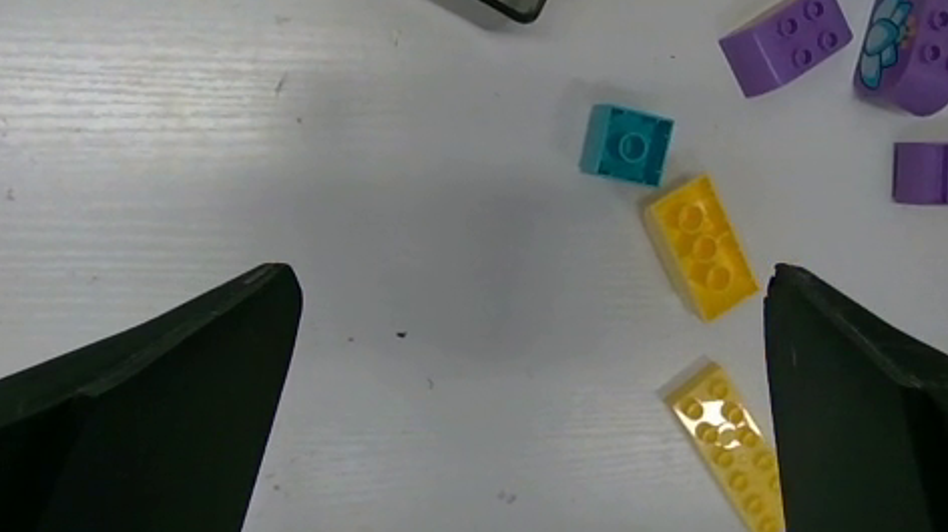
For the quickest grab of the small teal square brick at (625, 149), should the gripper parked at the right or left edge of the picture be used? Return JSON. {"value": "right"}
Measuring x from the photo's centre, increasing to the left, is the yellow brick at (695, 241)'s horizontal error positive or negative? Return JSON. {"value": "negative"}
If you cut the picture in two and binned the half with the small teal square brick at (625, 149), which half, left or right, did you bin? Return JSON. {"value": "right"}
